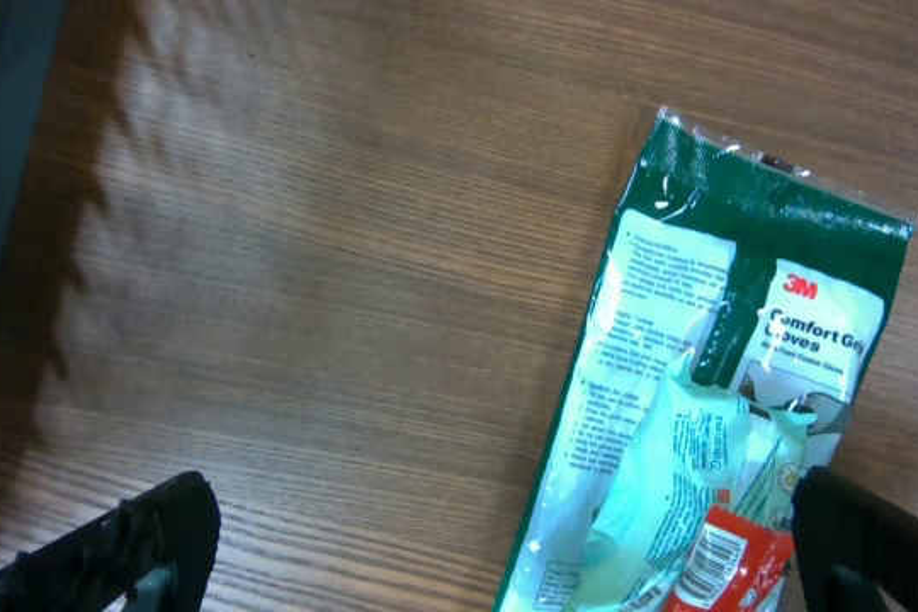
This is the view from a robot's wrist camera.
The packet seen at (x=752, y=262) is located 0.191 m from the end effector's fingertips.
